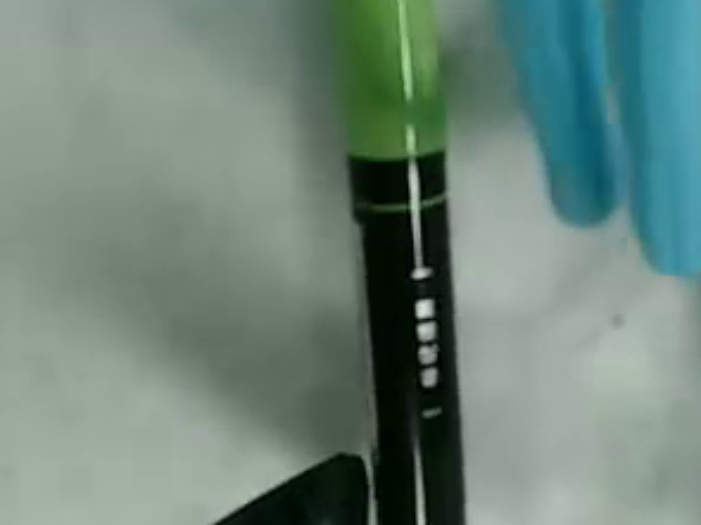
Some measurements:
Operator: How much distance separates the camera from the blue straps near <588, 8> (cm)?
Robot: 11.5 cm
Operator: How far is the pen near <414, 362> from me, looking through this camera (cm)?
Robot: 12.8 cm
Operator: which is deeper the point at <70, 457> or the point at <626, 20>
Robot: the point at <70, 457>
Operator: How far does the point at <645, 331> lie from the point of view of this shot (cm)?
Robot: 13.6 cm
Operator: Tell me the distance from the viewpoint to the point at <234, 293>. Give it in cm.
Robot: 13.6 cm
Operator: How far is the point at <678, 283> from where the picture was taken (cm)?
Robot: 13.4 cm
